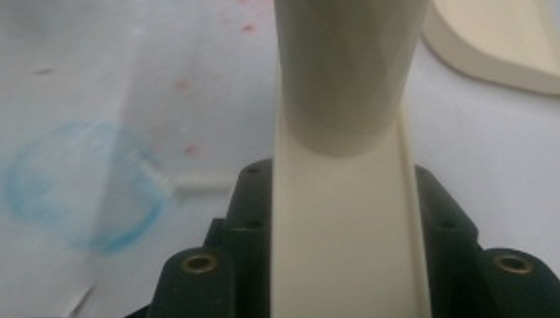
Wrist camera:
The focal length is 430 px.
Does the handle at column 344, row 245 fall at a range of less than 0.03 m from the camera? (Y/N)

N

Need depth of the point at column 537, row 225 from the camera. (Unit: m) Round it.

0.19 m

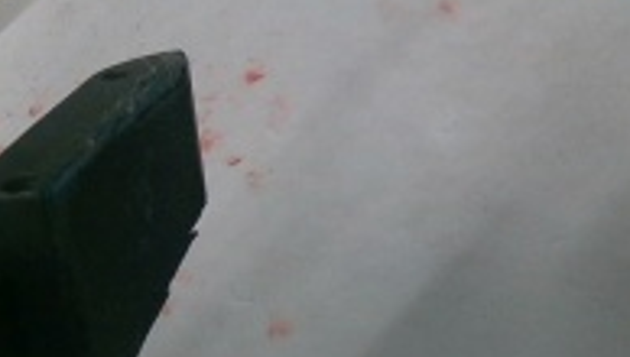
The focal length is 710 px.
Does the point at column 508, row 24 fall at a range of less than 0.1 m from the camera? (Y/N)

N

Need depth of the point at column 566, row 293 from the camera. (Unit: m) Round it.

0.11 m

